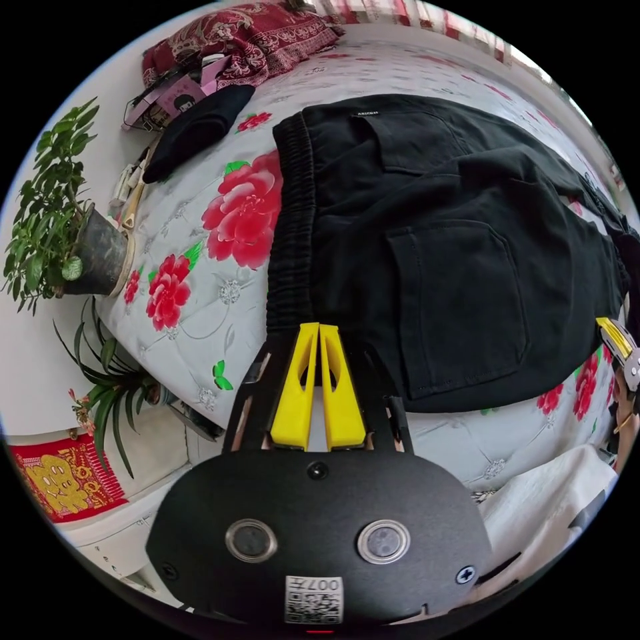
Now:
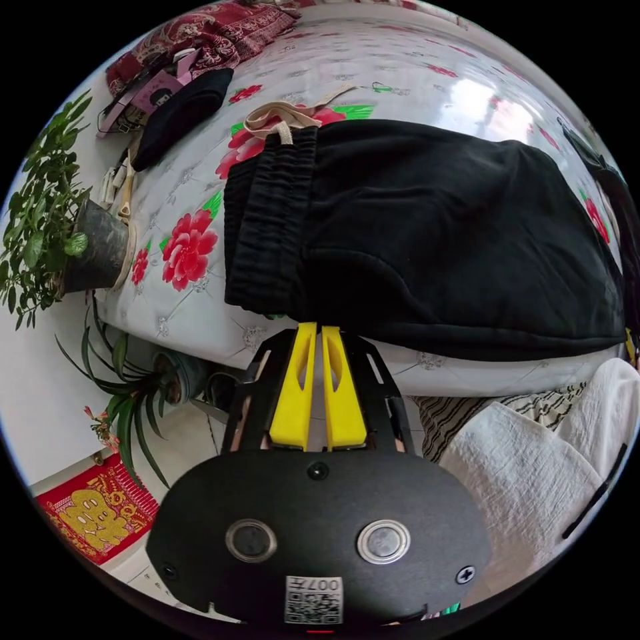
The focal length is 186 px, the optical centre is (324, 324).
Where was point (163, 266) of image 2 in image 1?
[148, 299]
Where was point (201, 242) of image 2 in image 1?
[178, 291]
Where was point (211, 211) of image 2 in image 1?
[189, 261]
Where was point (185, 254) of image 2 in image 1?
[164, 297]
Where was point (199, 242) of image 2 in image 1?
[177, 290]
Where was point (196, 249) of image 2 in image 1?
[173, 296]
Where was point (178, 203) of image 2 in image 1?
[168, 239]
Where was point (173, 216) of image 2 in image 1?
[162, 250]
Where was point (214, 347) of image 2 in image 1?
[178, 390]
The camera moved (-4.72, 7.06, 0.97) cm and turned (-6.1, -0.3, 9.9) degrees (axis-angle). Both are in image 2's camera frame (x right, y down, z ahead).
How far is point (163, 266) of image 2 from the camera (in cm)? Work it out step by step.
In image 1: (148, 299)
Lens distortion: too large to triangulate
Depth by eye ≈ 20.5 cm
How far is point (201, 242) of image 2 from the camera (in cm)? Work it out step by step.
In image 1: (178, 291)
Lens distortion: too large to triangulate
Depth by eye ≈ 18.9 cm
